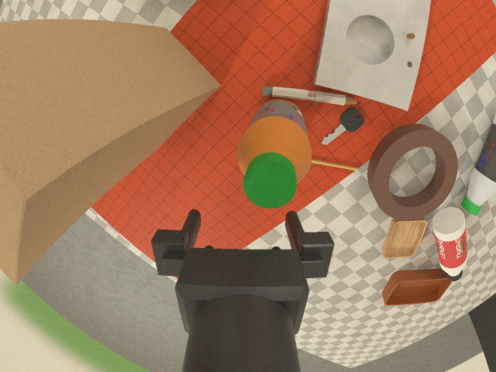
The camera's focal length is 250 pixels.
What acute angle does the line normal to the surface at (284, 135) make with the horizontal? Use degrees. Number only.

27

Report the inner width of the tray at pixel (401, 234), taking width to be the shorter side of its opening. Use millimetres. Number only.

48

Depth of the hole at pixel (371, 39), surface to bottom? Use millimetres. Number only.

14

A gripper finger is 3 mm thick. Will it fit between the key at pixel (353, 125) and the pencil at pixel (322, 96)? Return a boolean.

True

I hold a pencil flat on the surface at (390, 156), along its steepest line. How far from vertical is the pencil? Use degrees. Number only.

90

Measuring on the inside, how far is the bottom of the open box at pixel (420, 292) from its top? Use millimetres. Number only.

20

